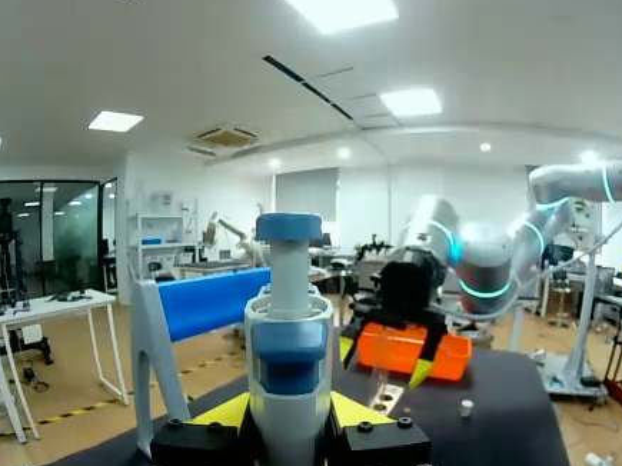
Say how much deeper the surface at [183, 368] sits than the pipette at [288, 425]. (Unit: feet) A rough figure will do. 7
Say how much deeper the surface at [183, 217] sits than the surface at [488, 462]. (Unit: feet) A rough figure will do. 15
Is distance camera to the surface at [325, 139] smaller than 10ft? (yes/no) No
So how far is the pipette at [288, 425] from the surface at [406, 143] (feet)? A rough figure will do. 16
How far into the scene is the surface at [178, 222], counting from the camera (feet)? A rough figure will do. 16
